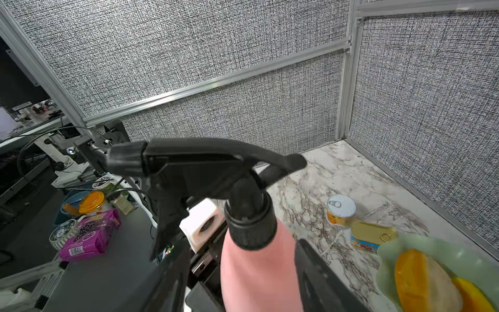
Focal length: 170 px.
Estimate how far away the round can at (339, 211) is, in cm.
47.3
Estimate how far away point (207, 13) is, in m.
0.552
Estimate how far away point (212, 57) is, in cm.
61.5
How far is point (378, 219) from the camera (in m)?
0.518
